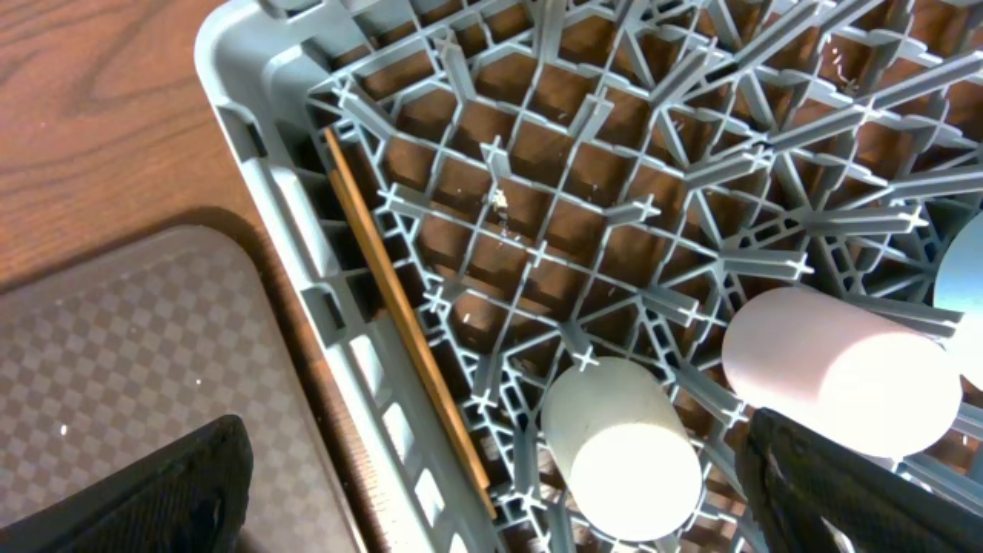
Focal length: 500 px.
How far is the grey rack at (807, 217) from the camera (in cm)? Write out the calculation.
Physical size ≈ 35.3 cm
Opposite edges: (289, 275), (933, 275)
Size in the image = 933 - 289 = 644 px
Depth = focal length * physical size / size in the image = 500 * 35.3 / 644 = 27.4 cm
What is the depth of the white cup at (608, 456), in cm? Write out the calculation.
Physical size ≈ 6.0 cm
Opposite edges: (564, 479), (680, 421)
Size in the image = sqrt((680 - 564)^2 + (479 - 421)^2) = 130 px
Depth = focal length * physical size / size in the image = 500 * 6.0 / 130 = 23.1 cm
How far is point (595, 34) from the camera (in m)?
0.31
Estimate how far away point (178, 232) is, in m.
0.33
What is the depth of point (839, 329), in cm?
22.4
